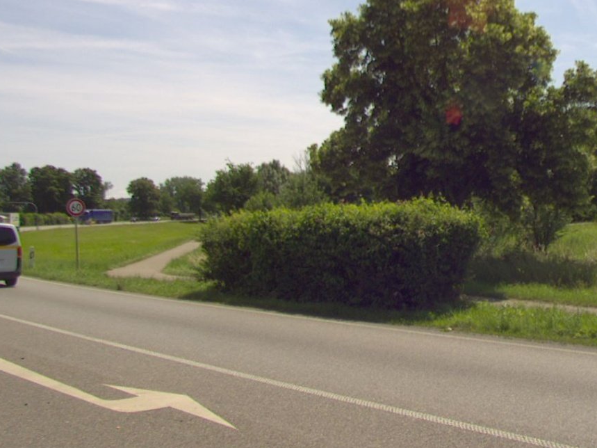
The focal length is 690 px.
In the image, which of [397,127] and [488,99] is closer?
[488,99]

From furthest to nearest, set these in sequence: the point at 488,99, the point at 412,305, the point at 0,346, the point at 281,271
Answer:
1. the point at 488,99
2. the point at 281,271
3. the point at 412,305
4. the point at 0,346

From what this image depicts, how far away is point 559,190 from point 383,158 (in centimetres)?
552

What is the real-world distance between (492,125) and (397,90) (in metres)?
3.73

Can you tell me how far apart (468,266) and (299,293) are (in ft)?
13.2

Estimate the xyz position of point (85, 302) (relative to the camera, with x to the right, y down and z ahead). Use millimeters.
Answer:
(-4775, 1756, 17150)

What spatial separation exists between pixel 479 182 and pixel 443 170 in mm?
1400

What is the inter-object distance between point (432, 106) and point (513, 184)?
3.34 metres

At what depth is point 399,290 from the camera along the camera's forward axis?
1277cm

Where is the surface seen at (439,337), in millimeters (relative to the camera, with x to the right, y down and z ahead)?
(2030, 1585, 9803)

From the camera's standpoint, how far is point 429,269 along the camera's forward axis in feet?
39.8

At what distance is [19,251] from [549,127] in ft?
49.7

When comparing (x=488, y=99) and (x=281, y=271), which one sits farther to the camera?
(x=488, y=99)

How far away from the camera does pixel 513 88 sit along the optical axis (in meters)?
18.0

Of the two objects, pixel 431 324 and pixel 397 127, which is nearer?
pixel 431 324

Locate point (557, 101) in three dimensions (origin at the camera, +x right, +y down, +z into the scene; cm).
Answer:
(702, -326, 1800)

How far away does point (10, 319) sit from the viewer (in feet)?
44.6

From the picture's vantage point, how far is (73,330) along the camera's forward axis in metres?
11.8

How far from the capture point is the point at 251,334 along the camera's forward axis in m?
10.7

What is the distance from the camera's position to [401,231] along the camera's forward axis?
41.0 feet

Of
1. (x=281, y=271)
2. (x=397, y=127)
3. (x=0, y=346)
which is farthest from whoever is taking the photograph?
(x=397, y=127)

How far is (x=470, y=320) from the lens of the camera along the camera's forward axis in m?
10.5

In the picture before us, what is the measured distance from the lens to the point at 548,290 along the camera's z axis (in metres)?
15.1
